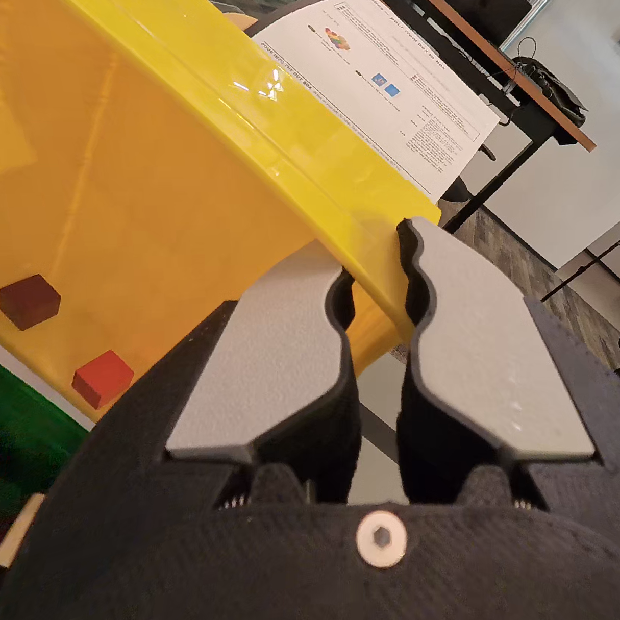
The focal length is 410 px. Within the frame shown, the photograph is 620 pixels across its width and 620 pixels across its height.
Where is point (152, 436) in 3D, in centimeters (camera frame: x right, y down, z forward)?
(-2.3, 1.9, 7.3)

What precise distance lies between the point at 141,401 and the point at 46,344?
0.997 feet

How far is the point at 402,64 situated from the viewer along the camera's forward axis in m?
0.510

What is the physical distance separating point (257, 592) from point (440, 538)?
0.070 ft

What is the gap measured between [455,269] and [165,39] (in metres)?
0.104

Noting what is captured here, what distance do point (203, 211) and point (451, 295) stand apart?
0.557ft

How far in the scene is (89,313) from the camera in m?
0.314

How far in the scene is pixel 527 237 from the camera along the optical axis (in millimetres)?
4334

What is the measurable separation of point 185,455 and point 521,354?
0.060 m

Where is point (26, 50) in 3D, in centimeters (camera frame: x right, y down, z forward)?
(-12.2, -11.5, 19.0)

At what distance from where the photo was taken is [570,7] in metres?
3.092

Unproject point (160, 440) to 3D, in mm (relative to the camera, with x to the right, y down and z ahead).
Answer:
(-22, 19, 72)

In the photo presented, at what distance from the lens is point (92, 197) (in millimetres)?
258

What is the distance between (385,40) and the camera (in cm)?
51.8

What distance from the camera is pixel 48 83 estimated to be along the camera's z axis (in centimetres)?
20.4

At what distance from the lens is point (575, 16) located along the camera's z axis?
10.202 ft

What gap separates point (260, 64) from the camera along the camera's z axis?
0.444 ft
